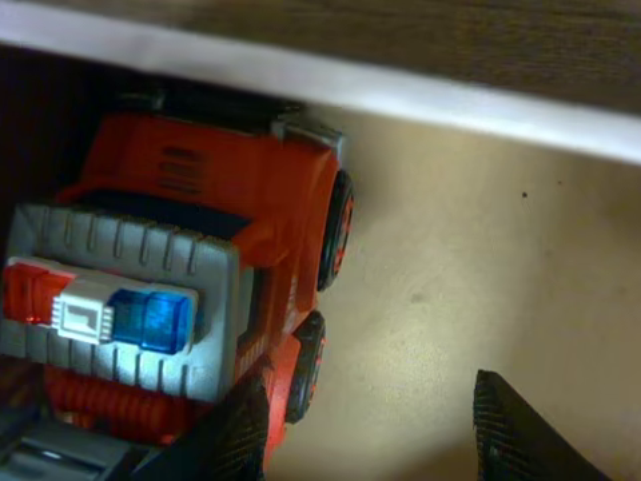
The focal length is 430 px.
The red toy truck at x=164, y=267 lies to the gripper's left.
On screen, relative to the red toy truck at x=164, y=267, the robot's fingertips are lower.
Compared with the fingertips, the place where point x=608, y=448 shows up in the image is lower.
